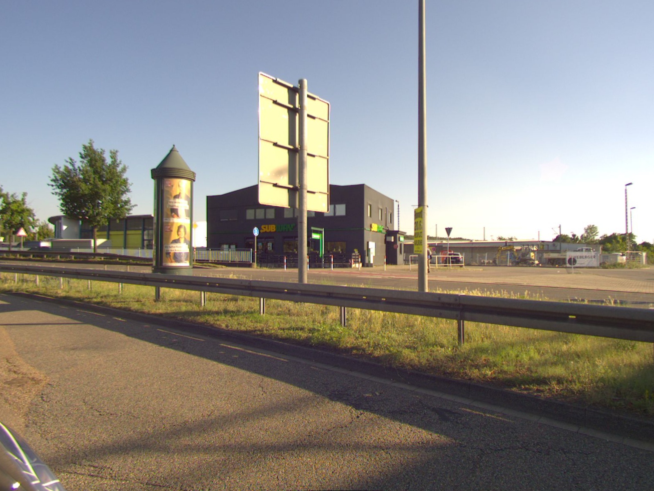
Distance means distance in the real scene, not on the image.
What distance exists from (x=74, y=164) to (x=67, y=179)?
6.92 feet

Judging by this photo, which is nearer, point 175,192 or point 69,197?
point 175,192

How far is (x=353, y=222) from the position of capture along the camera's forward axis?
3710 centimetres

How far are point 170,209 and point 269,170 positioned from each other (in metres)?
8.21

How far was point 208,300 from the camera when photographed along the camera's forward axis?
408 inches

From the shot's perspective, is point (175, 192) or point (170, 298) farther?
point (175, 192)

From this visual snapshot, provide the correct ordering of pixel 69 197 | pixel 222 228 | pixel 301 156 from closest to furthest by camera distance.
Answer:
pixel 301 156, pixel 69 197, pixel 222 228

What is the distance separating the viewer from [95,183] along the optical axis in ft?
115

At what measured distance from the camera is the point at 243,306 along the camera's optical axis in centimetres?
931

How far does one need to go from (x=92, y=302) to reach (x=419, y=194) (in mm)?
8564

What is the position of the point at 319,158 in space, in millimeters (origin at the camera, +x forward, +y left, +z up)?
(11120, 215, 2292)

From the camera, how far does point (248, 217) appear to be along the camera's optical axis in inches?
1658

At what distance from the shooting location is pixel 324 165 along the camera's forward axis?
1128 cm

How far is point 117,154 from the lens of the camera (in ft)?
118

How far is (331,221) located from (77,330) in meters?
30.9

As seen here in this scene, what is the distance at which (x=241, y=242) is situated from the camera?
4239cm

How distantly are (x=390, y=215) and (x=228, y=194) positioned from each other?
58.1 feet

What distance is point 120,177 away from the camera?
120 ft

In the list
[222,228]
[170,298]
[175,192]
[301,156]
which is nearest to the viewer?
[301,156]

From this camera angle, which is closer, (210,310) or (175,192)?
(210,310)

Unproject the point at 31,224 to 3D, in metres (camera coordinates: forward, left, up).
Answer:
(42.31, 29.85, 2.12)

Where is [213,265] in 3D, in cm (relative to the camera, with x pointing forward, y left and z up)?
(3232, 890, -151)

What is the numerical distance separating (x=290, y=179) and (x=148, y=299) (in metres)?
4.63
